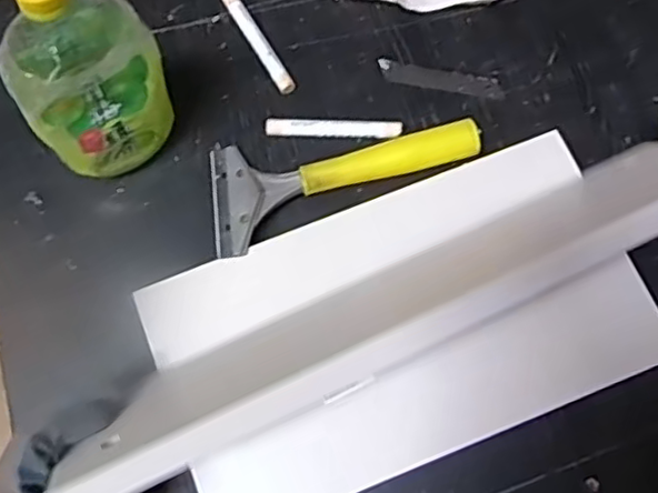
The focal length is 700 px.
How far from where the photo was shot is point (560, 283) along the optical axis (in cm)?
53.4

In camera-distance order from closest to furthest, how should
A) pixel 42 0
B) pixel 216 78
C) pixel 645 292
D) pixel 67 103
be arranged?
pixel 42 0 → pixel 67 103 → pixel 645 292 → pixel 216 78

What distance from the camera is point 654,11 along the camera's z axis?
60.9cm

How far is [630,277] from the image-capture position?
1.702ft

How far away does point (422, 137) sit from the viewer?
1.773 feet

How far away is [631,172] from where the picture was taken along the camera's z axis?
1.709 feet

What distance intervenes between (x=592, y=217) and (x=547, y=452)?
17.6cm

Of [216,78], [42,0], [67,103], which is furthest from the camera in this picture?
[216,78]

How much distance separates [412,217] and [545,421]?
0.180 m

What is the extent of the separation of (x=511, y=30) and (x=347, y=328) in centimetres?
29.1

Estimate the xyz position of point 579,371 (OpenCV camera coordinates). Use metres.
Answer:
(0.185, 0.093, 0.524)

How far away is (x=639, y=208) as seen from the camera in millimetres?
515

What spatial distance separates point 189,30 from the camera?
59.9cm

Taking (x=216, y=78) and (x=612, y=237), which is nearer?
(x=612, y=237)

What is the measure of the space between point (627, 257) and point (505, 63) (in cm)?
19.0

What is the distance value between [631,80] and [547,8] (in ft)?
0.308

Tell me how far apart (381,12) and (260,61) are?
11.6 centimetres

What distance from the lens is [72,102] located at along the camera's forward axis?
0.459 meters

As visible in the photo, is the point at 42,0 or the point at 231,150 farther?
the point at 231,150

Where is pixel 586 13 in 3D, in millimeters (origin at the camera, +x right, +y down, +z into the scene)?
(219, -199, 604)

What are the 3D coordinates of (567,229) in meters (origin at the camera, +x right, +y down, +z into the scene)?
(0.181, -0.013, 0.538)

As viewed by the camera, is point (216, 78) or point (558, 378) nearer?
point (558, 378)

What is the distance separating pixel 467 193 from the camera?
556 mm
